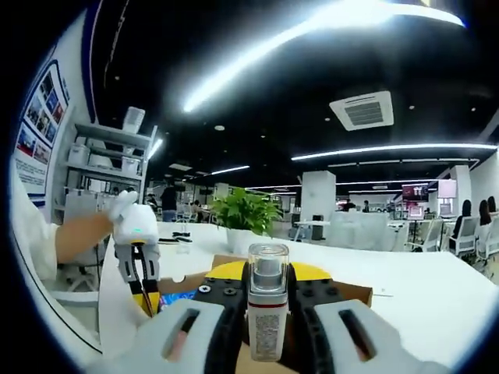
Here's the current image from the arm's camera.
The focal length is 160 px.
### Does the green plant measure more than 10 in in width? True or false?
false

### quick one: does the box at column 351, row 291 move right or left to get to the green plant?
left

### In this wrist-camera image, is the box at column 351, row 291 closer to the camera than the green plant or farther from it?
closer

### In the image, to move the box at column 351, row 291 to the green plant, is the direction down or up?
up

